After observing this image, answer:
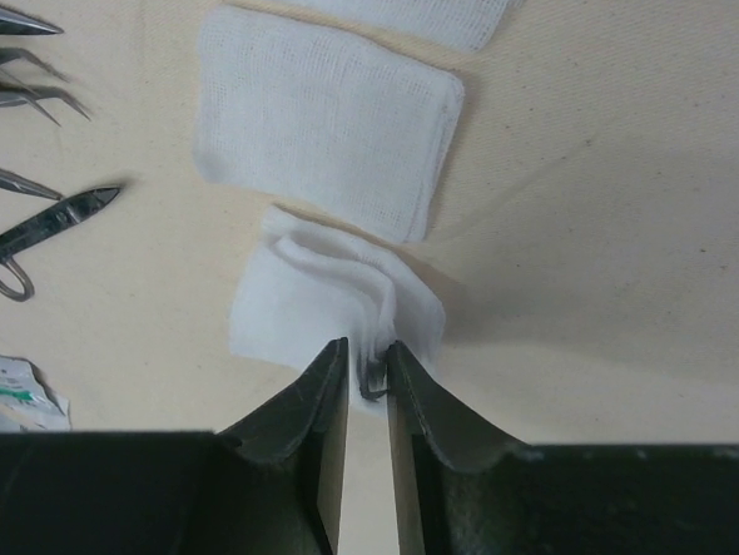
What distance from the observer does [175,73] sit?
0.449 ft

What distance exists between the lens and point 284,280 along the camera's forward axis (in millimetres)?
160

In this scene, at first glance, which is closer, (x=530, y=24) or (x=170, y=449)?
(x=170, y=449)

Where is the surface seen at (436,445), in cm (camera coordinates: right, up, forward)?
(1.0, -2.5, 7.1)

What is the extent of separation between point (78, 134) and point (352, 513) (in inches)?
8.42

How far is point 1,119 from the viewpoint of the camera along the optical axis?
173mm

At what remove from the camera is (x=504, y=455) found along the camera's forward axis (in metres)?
0.033

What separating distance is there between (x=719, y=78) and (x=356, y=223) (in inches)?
3.53

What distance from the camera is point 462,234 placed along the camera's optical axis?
0.442 feet

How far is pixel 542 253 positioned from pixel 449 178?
0.104 ft

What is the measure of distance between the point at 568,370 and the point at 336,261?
0.256ft

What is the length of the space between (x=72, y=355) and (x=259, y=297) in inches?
6.16

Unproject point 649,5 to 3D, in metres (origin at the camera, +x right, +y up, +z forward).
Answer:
(0.052, 0.051, 0.092)

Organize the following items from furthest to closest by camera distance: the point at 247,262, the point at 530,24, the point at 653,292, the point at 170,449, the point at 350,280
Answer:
the point at 247,262 > the point at 350,280 > the point at 653,292 > the point at 530,24 > the point at 170,449

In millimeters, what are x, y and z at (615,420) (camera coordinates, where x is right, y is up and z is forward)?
(78, -45, 154)

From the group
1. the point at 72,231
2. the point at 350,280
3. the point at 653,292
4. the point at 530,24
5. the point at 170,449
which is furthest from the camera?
the point at 72,231

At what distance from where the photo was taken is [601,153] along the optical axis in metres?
0.110

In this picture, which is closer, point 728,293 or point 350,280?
point 728,293

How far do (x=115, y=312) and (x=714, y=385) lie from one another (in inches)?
8.98

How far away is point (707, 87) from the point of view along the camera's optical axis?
0.096m

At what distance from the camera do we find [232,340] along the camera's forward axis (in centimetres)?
19.4

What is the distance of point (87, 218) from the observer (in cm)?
18.9

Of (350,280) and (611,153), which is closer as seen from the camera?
(611,153)
